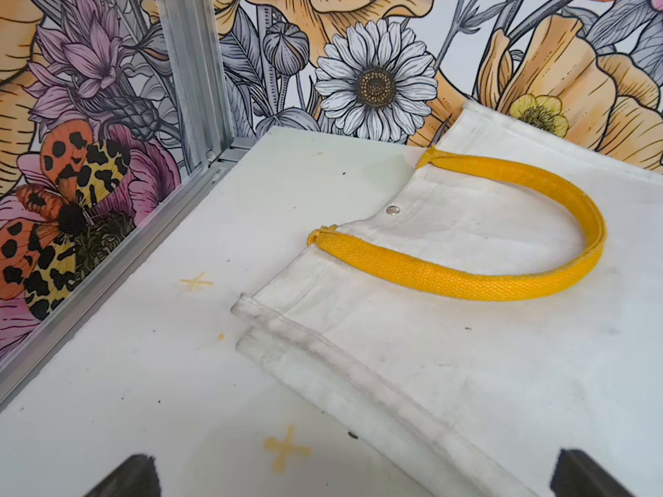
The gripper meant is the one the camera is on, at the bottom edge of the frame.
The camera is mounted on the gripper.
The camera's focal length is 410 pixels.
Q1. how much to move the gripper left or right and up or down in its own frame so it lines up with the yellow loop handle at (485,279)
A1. 70 millimetres right and 31 millimetres down.

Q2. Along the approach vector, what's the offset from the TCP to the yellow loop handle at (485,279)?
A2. 135 millimetres.

